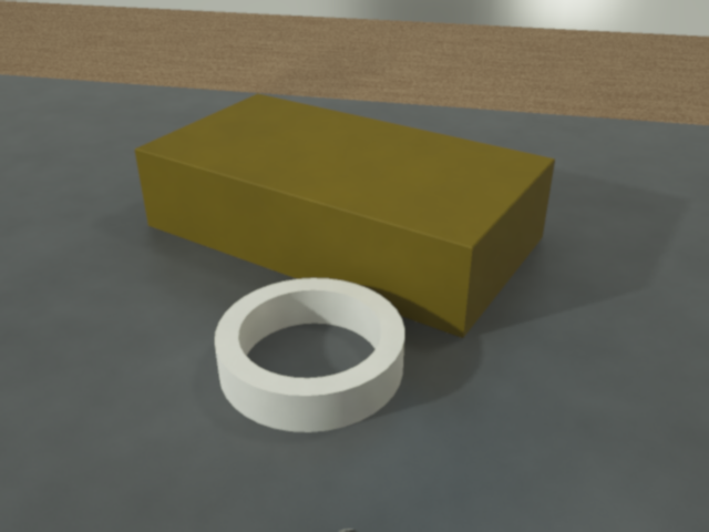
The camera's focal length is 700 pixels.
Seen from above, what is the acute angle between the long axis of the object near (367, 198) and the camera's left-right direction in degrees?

32

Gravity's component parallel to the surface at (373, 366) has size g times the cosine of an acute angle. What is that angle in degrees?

90

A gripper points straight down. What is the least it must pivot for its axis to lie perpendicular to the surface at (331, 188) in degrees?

0

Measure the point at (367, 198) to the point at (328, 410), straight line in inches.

5.4

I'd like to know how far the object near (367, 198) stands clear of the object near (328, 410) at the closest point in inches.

0.6

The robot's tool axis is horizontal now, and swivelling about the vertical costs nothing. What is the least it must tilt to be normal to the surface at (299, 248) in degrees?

0

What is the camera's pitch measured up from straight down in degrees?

57

